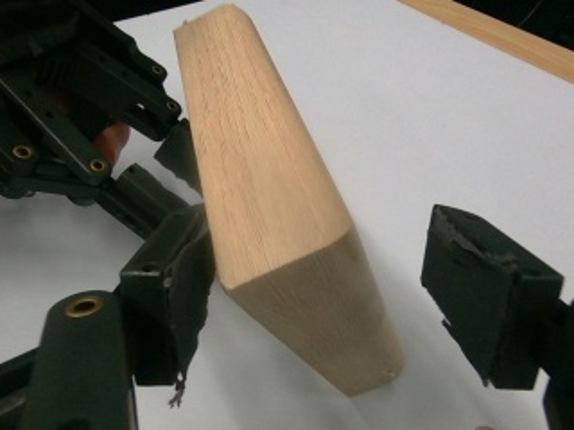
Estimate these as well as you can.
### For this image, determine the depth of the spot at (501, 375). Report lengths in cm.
7.2 cm.

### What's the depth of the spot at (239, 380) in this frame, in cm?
17.5 cm.

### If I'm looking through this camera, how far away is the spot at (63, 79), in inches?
6.4 in.

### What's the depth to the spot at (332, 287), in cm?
8.1 cm.

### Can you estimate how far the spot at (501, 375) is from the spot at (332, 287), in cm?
3.5 cm.

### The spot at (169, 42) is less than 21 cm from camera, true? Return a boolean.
False

